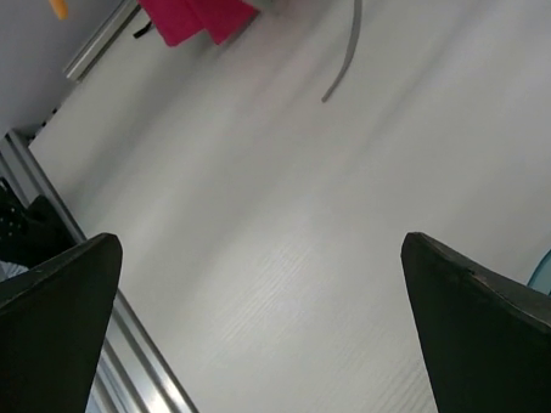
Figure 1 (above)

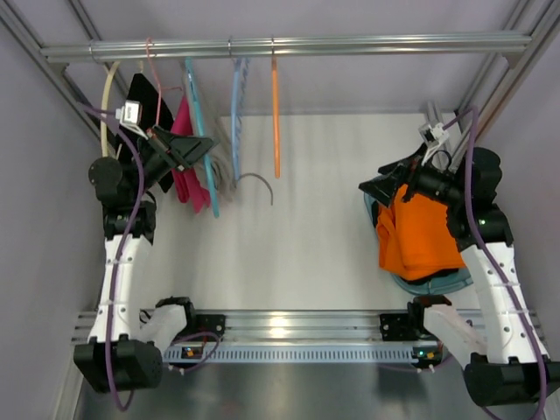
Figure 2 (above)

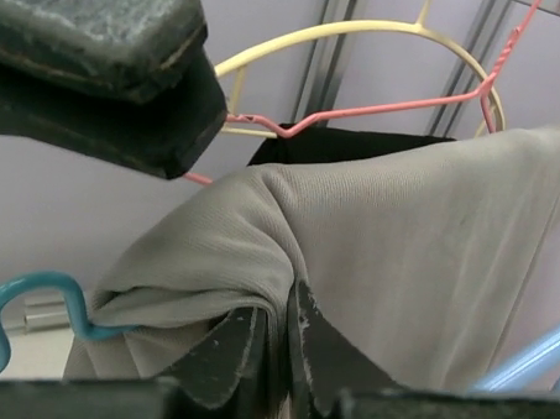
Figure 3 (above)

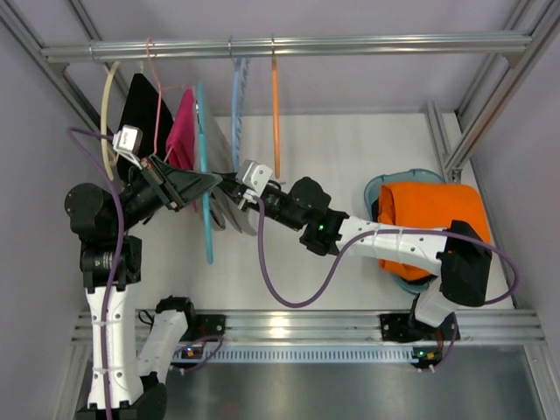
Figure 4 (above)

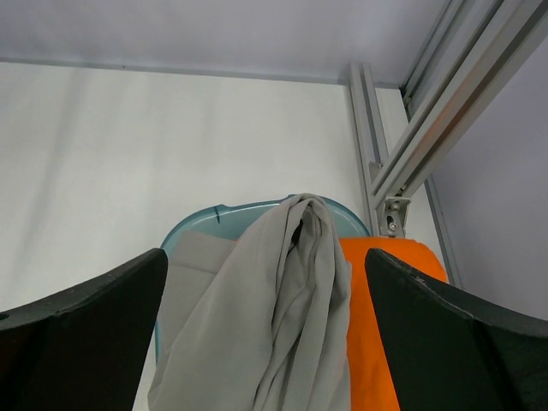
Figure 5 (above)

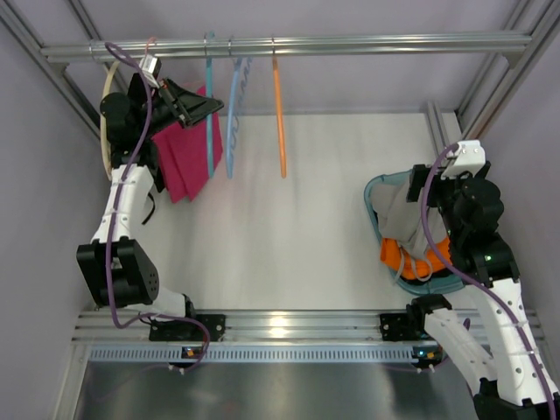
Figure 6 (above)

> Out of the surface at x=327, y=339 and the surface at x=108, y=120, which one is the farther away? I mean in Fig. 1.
The surface at x=108, y=120
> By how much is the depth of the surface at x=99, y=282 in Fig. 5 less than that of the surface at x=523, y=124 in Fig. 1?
33.3 centimetres
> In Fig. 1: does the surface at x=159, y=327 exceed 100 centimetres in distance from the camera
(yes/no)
No
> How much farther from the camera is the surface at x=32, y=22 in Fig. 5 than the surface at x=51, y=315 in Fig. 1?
47.5 centimetres
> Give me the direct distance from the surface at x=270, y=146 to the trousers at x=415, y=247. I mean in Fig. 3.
Approx. 25.7 centimetres
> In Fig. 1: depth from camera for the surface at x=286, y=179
Approx. 53.2 centimetres
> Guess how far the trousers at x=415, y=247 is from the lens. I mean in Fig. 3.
Approx. 18.5 centimetres
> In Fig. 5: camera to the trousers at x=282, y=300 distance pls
Approx. 25.1 centimetres
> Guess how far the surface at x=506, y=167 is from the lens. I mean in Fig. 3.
Approx. 20.3 centimetres
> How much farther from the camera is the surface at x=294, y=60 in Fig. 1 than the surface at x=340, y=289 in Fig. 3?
41.4 centimetres
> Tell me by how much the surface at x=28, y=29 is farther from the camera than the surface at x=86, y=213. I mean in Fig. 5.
Approx. 11.3 centimetres
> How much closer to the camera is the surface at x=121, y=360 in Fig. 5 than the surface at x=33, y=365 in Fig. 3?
42.2 centimetres
